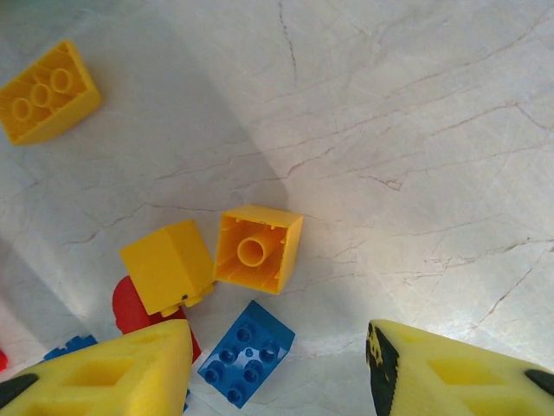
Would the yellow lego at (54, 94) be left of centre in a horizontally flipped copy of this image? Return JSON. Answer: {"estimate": "no"}
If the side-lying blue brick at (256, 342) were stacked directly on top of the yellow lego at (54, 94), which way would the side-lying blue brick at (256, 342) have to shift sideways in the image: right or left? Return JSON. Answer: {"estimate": "left"}
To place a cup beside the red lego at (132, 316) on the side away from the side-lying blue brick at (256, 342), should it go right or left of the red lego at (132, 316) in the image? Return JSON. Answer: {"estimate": "left"}
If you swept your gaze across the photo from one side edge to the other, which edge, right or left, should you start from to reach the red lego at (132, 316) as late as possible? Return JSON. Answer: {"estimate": "right"}
